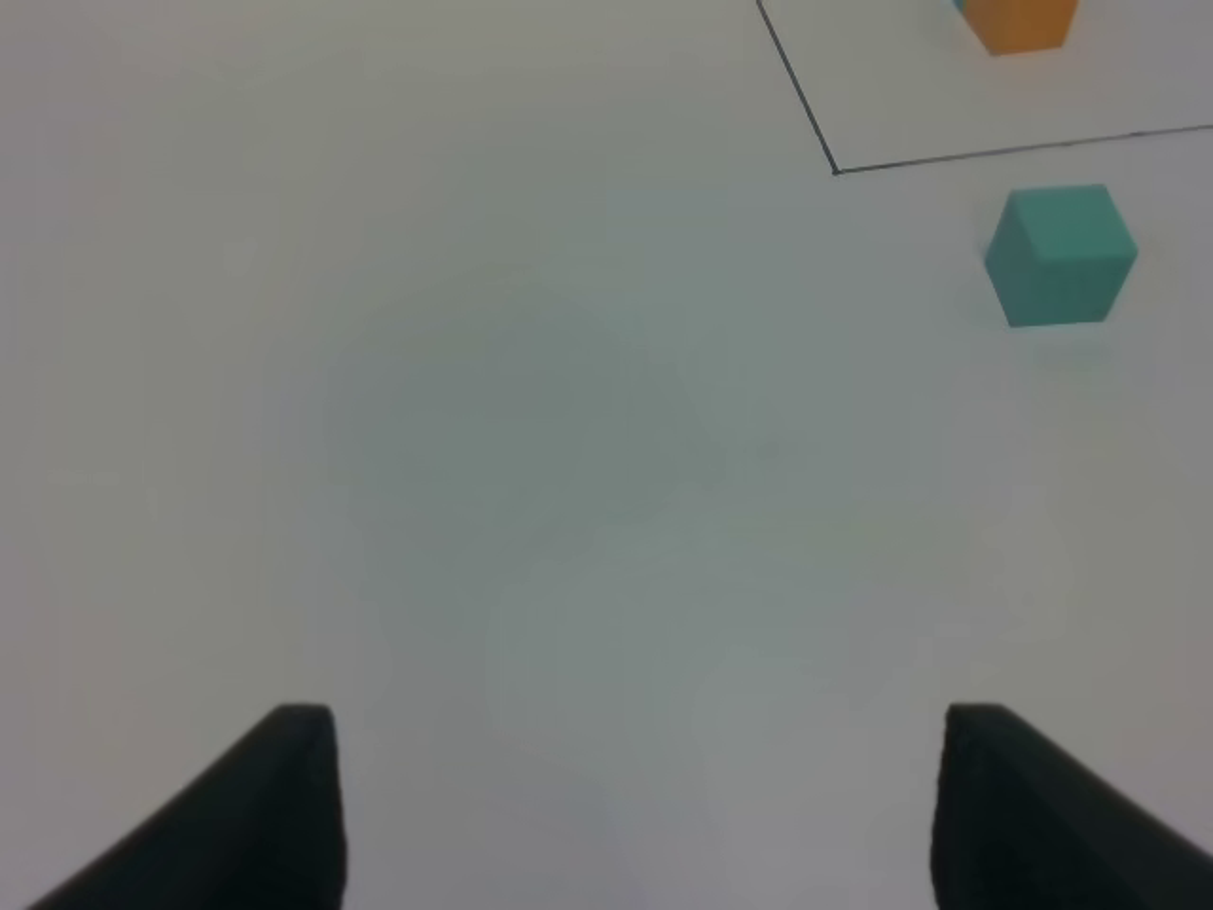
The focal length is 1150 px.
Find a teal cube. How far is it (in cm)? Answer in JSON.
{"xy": [1064, 251], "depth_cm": 46.1}
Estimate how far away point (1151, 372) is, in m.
0.47
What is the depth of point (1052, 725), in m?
0.37
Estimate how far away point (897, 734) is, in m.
0.37
